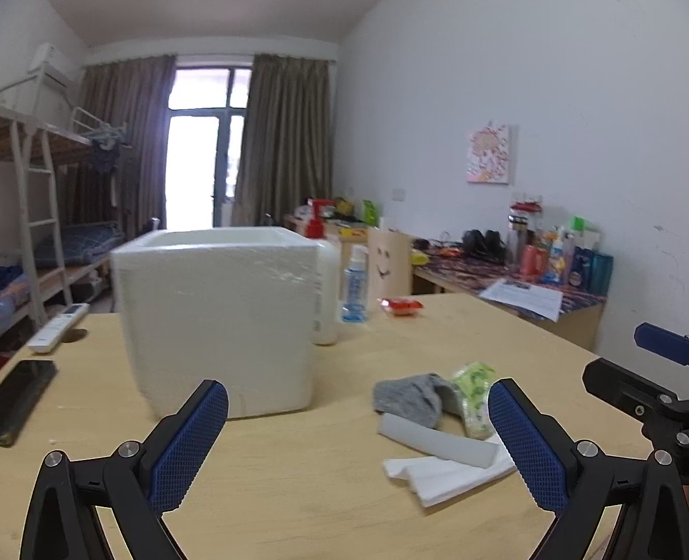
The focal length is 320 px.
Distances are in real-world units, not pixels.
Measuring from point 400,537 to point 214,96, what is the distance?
4.169m

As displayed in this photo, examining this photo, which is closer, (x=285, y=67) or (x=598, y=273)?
(x=598, y=273)

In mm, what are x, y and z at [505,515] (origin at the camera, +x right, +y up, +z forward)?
(116, -171, 160)

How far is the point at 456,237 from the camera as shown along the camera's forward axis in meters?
1.671

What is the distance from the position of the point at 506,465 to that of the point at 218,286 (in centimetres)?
27.1

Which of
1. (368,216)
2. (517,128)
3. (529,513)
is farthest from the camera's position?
(368,216)

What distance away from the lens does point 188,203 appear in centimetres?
336.8

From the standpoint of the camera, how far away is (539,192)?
1.120 m

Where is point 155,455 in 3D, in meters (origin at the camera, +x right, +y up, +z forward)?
(-0.050, -0.045, 0.063)

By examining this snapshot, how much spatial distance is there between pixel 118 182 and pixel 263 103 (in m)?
1.854

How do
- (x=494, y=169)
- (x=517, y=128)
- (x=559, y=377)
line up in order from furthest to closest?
(x=494, y=169), (x=517, y=128), (x=559, y=377)

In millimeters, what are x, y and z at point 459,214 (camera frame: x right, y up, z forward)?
(629, 363, 1631)

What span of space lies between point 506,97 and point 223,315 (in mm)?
1591

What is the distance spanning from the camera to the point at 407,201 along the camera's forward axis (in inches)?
84.30

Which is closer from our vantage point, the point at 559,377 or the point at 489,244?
the point at 559,377

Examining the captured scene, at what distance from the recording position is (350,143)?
10.163 ft

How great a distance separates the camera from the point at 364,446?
0.807 ft

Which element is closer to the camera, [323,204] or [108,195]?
[323,204]

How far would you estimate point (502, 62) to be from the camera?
3.814ft

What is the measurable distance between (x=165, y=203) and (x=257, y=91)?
1.687 metres

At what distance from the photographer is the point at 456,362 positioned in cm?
40.1

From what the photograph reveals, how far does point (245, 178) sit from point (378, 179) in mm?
1663

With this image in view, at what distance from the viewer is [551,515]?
0.484 feet
